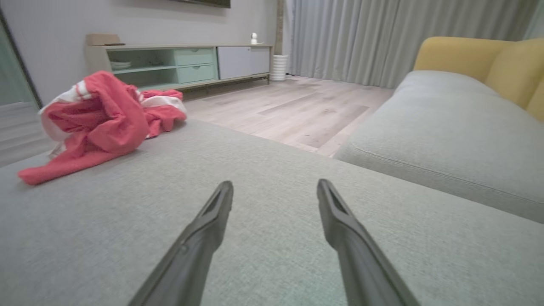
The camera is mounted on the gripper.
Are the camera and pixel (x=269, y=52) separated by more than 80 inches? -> yes
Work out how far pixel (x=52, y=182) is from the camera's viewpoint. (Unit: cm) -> around 26.7 centimetres
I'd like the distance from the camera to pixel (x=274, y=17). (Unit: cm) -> around 308.7 centimetres
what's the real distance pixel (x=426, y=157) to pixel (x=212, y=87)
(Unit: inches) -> around 105.5 inches
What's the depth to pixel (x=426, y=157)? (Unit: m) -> around 0.419 metres
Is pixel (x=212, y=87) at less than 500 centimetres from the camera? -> yes
